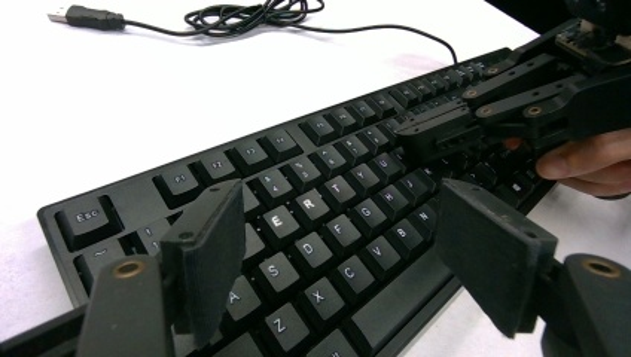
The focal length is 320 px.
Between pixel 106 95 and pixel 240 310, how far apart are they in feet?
0.519

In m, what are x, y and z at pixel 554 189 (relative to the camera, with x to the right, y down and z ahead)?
(0.187, 0.009, 0.251)

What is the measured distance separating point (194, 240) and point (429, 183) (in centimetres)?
15.4

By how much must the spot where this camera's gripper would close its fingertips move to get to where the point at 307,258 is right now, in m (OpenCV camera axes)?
(-0.013, 0.027, 0.028)

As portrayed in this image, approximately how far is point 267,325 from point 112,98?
0.541 feet

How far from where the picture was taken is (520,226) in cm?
7.1

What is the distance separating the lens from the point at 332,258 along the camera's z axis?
146 millimetres

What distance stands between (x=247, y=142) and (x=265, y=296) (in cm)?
8.0

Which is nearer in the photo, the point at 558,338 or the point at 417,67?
the point at 558,338

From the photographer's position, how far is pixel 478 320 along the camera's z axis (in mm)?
166

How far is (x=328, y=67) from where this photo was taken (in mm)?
277

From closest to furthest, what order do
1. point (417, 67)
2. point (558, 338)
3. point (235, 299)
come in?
1. point (558, 338)
2. point (235, 299)
3. point (417, 67)

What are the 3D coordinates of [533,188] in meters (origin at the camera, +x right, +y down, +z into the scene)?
(0.147, 0.006, 0.216)

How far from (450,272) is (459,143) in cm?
7.4

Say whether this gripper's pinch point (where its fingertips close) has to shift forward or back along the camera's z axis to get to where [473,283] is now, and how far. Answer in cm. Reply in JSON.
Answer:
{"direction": "back", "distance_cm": 2.9}

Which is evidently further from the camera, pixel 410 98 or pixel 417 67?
pixel 417 67

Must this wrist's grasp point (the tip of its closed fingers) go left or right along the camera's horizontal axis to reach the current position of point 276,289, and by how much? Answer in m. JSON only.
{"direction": "left", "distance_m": 0.025}

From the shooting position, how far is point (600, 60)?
15.3cm

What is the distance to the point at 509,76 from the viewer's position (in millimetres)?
191

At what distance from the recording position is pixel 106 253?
121mm

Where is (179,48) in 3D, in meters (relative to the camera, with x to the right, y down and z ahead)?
(-0.102, -0.098, 0.241)

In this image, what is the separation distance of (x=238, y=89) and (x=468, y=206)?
0.187 m

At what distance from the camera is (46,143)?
165mm

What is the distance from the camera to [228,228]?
8.7cm

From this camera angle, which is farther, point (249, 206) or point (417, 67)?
point (417, 67)

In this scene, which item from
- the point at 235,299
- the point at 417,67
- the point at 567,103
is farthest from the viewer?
the point at 417,67

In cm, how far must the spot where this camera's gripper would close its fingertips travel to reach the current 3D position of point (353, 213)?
5.3
